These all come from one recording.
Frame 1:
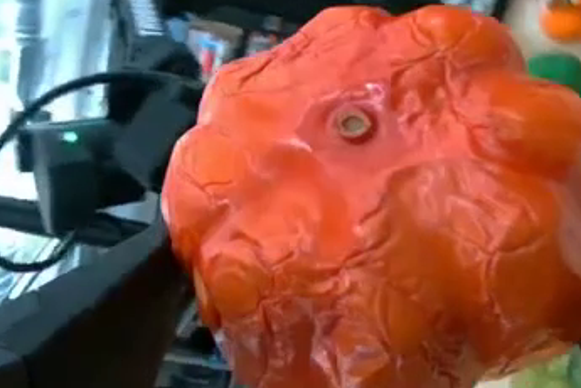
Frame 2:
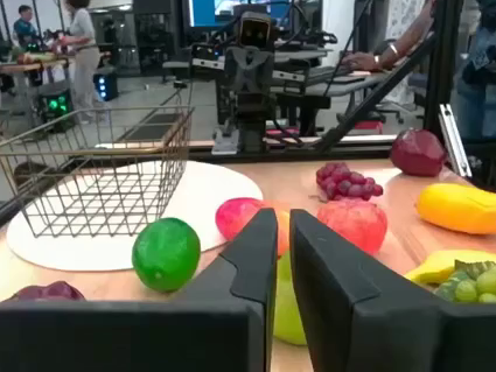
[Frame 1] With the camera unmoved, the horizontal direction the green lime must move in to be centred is left.
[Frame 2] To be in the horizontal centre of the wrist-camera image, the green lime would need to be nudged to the right.
